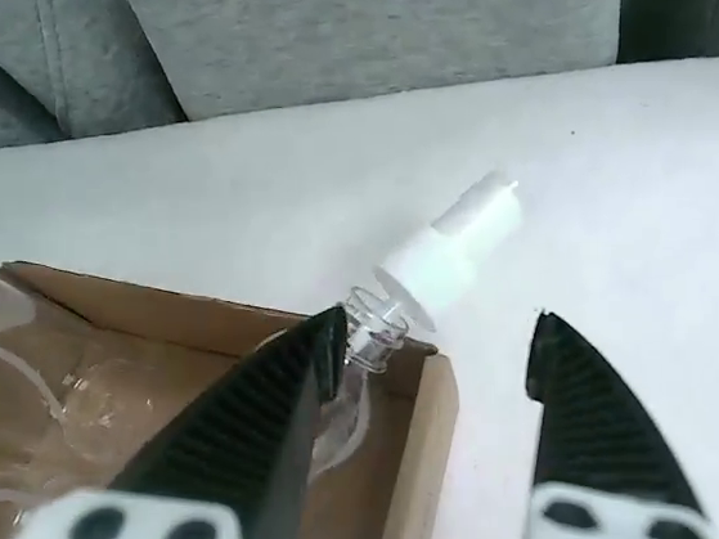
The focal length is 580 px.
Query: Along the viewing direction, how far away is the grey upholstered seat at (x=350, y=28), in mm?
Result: Approximately 223 millimeters
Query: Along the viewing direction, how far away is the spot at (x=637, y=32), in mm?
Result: Approximately 248 millimeters
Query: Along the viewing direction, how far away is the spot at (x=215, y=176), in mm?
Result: Approximately 265 millimeters
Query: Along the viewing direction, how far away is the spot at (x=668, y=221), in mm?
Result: Approximately 206 millimeters
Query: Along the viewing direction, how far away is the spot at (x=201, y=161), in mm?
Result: Approximately 271 millimeters
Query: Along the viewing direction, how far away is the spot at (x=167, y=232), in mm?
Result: Approximately 260 millimeters
